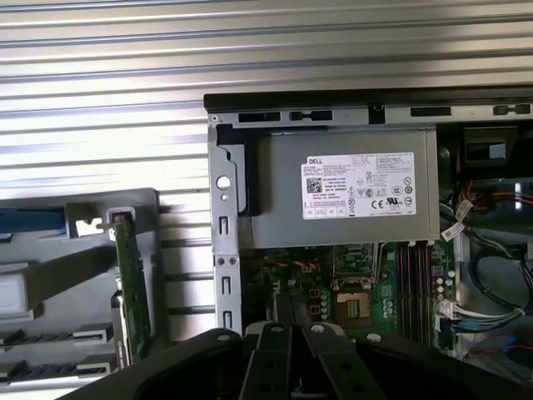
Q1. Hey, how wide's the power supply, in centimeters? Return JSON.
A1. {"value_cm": 7.7}

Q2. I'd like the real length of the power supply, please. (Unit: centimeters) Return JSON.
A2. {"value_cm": 12.2}

